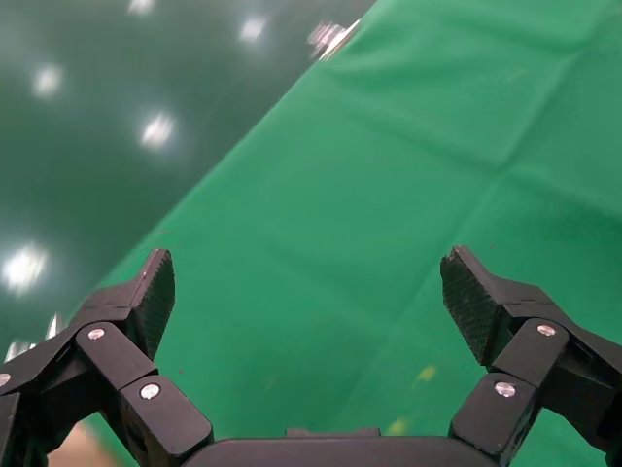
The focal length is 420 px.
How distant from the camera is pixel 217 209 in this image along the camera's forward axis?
54.4 cm

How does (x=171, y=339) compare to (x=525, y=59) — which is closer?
(x=171, y=339)

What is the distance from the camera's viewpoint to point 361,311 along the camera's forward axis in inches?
19.07

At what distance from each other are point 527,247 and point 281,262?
0.294 metres

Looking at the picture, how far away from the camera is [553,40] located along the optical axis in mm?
692

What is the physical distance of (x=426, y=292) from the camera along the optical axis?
1.625 ft

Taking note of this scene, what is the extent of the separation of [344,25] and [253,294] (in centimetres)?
47.9

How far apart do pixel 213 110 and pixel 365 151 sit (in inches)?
9.12

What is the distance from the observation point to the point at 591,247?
52.2cm

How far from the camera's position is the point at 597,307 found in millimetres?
486

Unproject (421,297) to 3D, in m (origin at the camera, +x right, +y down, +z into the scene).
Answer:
(0.125, 0.073, 0.493)

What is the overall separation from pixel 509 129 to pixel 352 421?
44.8 cm

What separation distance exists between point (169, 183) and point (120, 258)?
120mm

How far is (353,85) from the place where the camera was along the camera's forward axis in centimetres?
64.7

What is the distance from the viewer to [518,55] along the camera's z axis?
26.76 inches

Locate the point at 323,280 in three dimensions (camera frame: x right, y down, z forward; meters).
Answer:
(0.013, 0.056, 0.501)

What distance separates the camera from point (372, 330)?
1.559 feet

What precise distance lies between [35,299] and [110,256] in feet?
0.328

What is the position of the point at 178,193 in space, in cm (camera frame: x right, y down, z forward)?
(-17.8, -5.4, 55.4)

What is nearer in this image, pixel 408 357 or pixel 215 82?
pixel 408 357
